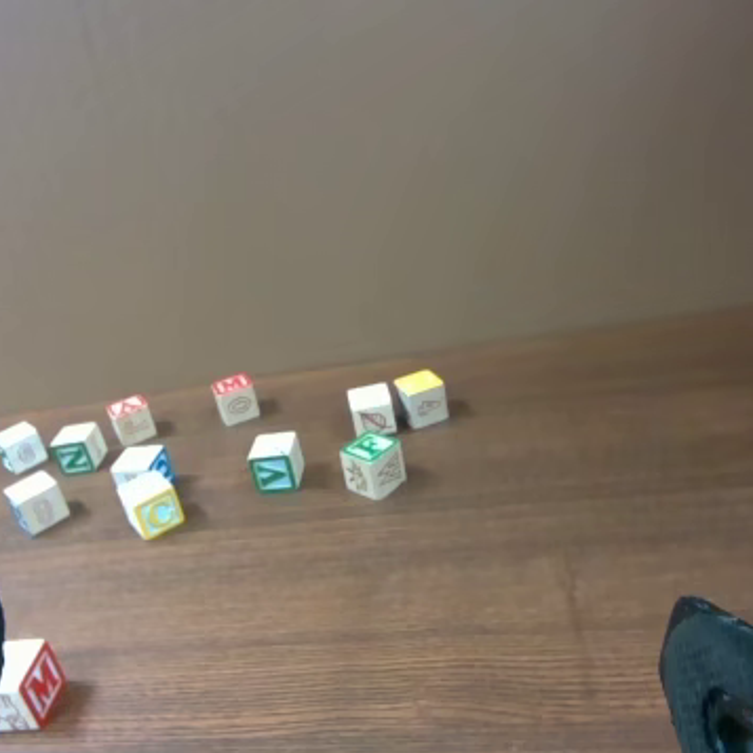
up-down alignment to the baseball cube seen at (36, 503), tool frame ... down by 21 cm
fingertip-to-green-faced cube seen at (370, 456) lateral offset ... right by 2 cm
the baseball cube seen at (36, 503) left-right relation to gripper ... left
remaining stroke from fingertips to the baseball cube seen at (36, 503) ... 32 cm
